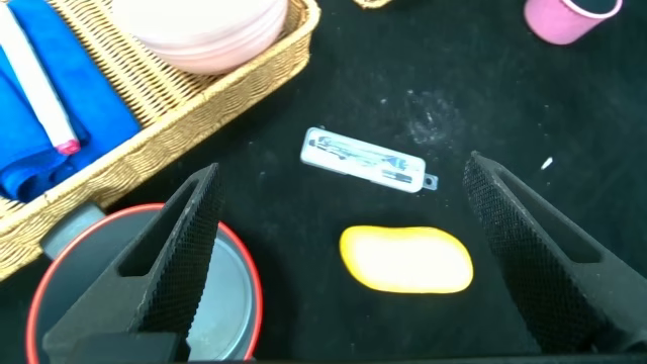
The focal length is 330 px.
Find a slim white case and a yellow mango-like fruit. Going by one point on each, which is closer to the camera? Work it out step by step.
Slim white case: pixel (334, 152), depth ≈ 32.6 cm
Yellow mango-like fruit: pixel (402, 259), depth ≈ 27.3 cm
Comparison: 27.3 < 32.6
Answer: yellow mango-like fruit
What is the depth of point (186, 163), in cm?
31.0
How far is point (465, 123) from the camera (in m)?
0.371
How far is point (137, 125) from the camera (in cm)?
29.1
